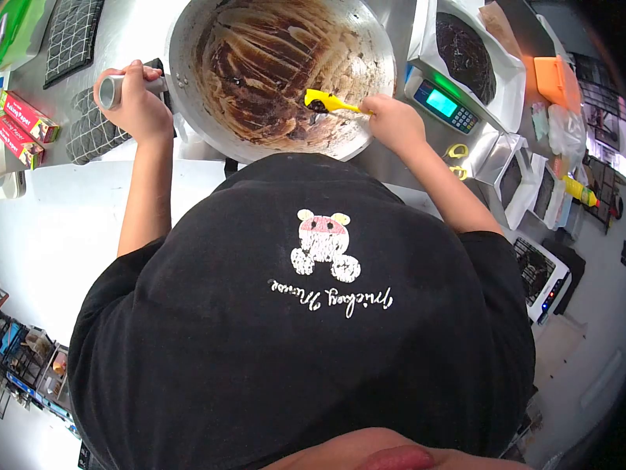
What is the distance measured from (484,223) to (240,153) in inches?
13.78

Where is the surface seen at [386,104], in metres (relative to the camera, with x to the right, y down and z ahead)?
(0.112, -0.189, 0.303)

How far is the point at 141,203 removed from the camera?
23.7 cm

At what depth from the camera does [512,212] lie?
0.590 m

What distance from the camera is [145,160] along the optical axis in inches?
8.55

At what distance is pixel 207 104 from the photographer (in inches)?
11.29

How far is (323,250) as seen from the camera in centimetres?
15.2

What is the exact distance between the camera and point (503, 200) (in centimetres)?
60.6

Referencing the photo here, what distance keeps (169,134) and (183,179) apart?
1090 mm

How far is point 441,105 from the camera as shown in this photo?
422 mm

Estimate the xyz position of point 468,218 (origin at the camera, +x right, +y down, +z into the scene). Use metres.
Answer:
(0.212, -0.023, 0.275)

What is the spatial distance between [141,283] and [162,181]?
16.0cm

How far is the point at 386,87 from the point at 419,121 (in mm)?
104

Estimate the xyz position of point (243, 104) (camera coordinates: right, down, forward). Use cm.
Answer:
(-10.7, -21.3, 33.9)

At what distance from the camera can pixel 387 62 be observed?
1.107ft

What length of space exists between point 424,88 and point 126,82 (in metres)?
0.510

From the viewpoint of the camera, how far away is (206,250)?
13.5 cm
